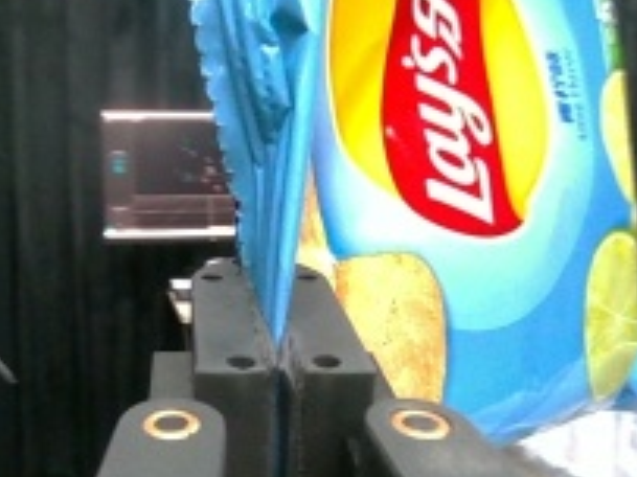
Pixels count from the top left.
Along the viewing direction, how far away is the spot at pixel (10, 205) (m)? Roughly is fine.
1.8 meters.
how far is it the spot at pixel (111, 105) to the spot at pixel (111, 334)
In m, please. Roughly is fine.
0.7 meters.
Determine whether the spot at pixel (70, 161) is positioned at a distance of less than 0.81 meters from the camera.
Nope.
Compute the depth of the spot at pixel (208, 123) in camera coordinates. In m, please. Roughly is fine.
1.8 meters.
